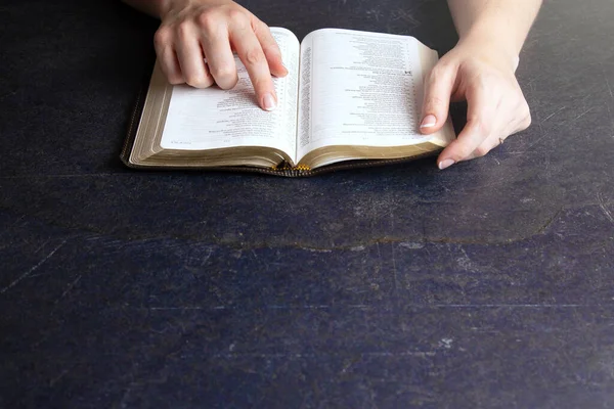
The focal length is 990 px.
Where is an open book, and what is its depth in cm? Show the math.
Location: (307, 114)
Edges: (129, 138), (421, 86)
Size in pixels = √((421 − 129)² + (138 − 86)²) = 297 px
Real size ≈ 26.0 cm
Depth = focal length × real size ÷ size in pixels = 990 × 26.0 ÷ 297 = 86.7 cm
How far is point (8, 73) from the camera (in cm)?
94.2
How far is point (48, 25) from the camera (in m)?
0.998
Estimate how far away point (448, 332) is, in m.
0.749
